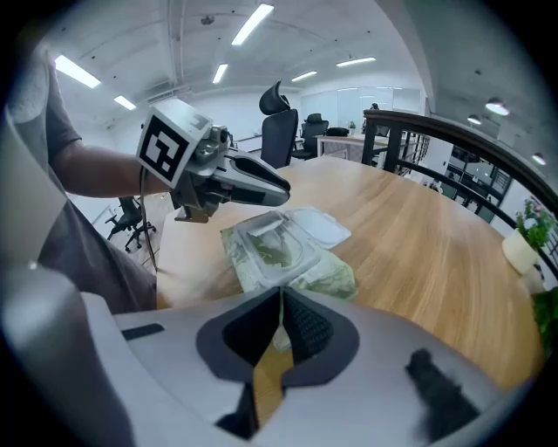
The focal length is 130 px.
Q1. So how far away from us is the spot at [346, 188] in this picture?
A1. It's 1.2 feet away.

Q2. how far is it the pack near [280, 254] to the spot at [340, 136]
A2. Best guess: 6.7 feet.

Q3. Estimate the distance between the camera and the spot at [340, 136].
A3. I'd estimate 5.0 feet.

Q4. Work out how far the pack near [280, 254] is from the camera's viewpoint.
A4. 0.4 feet, roughly.

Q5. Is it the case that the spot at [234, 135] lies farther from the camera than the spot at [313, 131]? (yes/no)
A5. Yes

